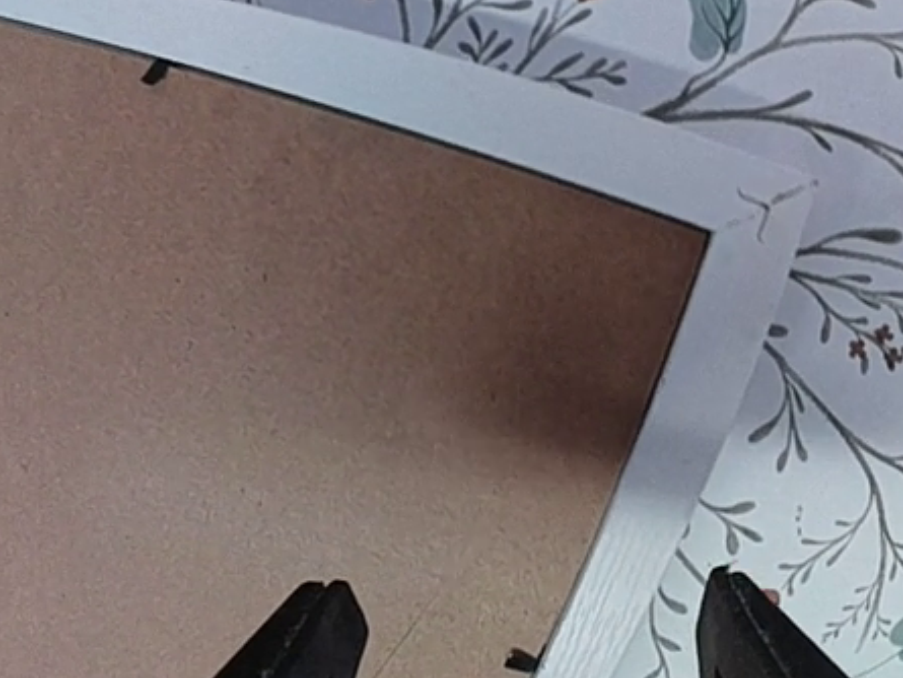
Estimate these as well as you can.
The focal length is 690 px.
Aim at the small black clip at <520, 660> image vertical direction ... down
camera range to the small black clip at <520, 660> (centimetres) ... 13.6
